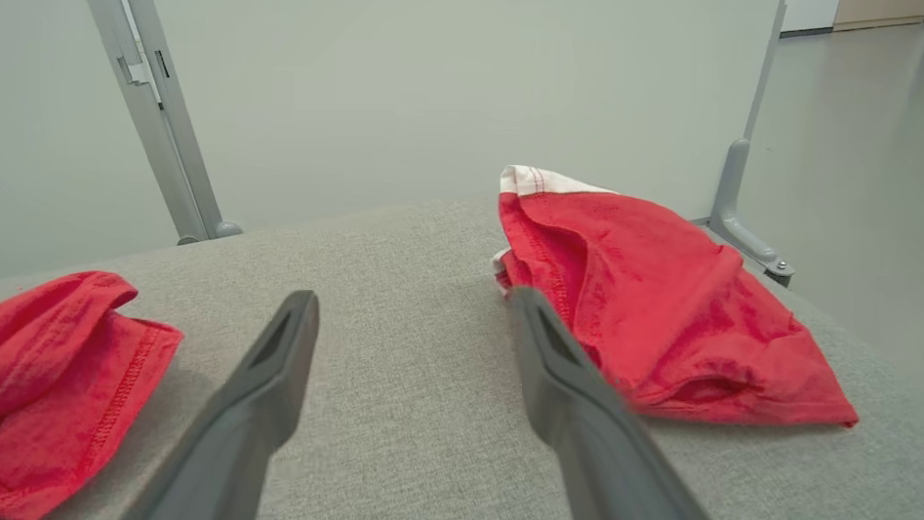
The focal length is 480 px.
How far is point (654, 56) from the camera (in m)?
0.77
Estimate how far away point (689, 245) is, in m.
0.28
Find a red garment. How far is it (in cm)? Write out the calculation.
Pixel: (694, 340)
Opposite edges: (509, 166), (786, 424)
Size in the image = sqrt((786 - 509)**2 + (424 - 166)**2) = 379 px
Actual size ~ 18.7 cm
Distance from the camera = focal length * actual size / size in the image = 480 * 18.7 / 379 = 23.7 cm
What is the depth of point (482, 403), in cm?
25.1
